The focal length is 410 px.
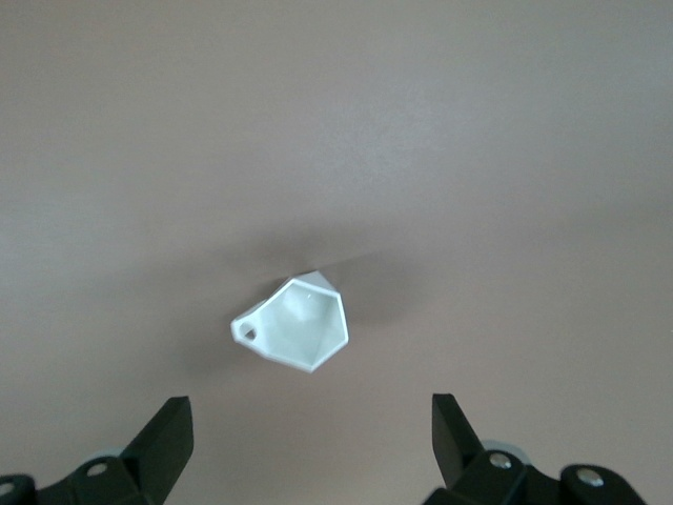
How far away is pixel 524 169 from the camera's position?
17.42 inches

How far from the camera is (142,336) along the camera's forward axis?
1.529ft

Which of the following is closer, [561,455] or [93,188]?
[93,188]

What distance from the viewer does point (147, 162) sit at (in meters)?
0.438

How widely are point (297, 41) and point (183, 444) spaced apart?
40.3 centimetres

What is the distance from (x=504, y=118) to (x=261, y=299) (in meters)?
0.332

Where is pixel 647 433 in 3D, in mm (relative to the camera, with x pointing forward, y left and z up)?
(489, -373, -218)

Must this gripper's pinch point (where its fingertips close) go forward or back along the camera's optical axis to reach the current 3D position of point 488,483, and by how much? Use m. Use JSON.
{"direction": "back", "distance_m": 0.068}

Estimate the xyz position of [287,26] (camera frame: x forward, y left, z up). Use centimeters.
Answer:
(42.0, 5.4, 23.6)

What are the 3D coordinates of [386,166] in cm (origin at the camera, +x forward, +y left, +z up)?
(44.1, -5.1, 9.5)

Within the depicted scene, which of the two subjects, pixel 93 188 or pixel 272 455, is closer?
pixel 93 188

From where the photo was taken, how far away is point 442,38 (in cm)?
42.3

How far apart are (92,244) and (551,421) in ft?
1.880

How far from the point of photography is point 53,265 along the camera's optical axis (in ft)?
1.487

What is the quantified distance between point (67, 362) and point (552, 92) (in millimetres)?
622

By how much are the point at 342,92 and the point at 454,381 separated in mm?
351

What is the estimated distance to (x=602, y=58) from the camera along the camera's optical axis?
16.80 inches

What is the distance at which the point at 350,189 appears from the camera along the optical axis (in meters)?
0.445

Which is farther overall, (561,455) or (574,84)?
(561,455)

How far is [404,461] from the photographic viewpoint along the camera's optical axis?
492mm

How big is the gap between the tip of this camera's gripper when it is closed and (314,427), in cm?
35.3

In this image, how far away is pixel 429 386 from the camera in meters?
0.478

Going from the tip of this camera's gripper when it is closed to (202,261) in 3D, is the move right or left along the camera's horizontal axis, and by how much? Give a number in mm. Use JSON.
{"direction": "left", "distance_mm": 142}

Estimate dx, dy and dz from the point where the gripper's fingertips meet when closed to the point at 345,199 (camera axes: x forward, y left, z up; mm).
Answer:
(282, -18, 120)

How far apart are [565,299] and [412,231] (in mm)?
194
